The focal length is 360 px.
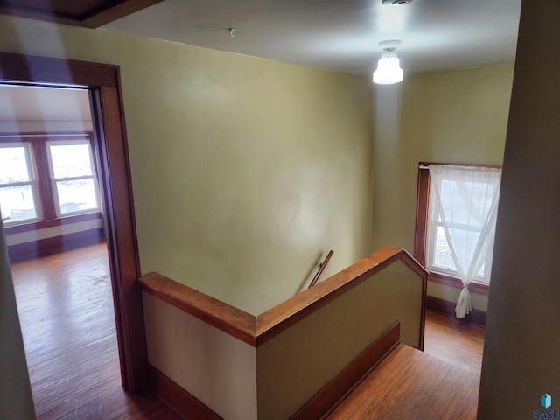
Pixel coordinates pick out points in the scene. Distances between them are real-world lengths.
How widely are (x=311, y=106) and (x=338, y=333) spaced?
2147mm

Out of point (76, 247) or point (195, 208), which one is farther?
point (76, 247)

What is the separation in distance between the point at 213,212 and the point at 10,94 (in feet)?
12.8

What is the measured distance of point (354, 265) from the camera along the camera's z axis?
8.56 ft

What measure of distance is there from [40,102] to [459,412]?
6.08 metres

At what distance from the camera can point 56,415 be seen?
2.29 m

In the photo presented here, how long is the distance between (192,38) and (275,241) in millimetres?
1810

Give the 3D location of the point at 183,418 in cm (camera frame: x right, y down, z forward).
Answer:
(-60, 130, 224)

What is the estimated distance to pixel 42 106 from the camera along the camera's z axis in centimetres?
530

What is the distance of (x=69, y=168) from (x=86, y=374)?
4.59 m

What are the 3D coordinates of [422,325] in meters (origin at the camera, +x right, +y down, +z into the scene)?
(1.36, 1.10, 3.46)

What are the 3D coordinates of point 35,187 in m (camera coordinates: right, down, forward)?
(-3.97, -0.36, 5.87)

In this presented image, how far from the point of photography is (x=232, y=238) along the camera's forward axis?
288cm

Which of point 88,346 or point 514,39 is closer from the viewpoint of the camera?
point 514,39

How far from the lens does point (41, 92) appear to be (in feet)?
15.6

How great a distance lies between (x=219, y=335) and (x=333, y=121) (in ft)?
8.69

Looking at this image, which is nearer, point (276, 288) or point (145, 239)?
point (145, 239)

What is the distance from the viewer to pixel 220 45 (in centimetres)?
244

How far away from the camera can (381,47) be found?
2.53m

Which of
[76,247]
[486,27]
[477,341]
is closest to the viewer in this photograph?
[486,27]

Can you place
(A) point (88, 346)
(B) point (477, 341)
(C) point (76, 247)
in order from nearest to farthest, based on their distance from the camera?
(A) point (88, 346) < (B) point (477, 341) < (C) point (76, 247)

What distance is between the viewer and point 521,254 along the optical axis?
3.01ft

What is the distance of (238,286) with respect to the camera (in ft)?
9.86
